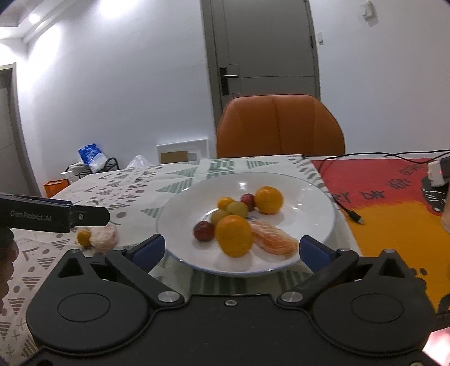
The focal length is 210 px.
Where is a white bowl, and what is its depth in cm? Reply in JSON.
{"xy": [306, 212], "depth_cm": 24.6}
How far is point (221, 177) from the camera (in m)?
0.324
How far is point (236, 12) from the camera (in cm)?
125.2
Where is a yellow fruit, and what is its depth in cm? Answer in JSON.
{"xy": [233, 230], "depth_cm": 20.0}
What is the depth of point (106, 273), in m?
0.074
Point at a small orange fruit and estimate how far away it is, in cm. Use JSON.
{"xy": [222, 203], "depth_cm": 28.4}
